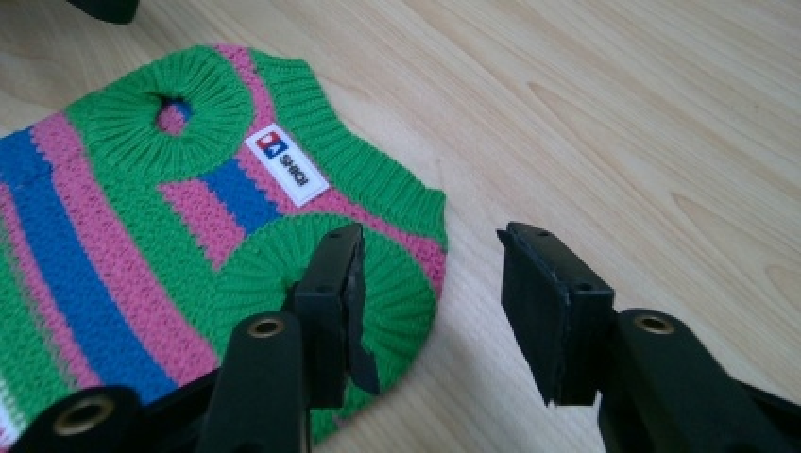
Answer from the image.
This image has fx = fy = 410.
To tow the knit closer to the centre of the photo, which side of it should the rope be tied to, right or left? Right.
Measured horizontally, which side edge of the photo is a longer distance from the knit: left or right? Right.
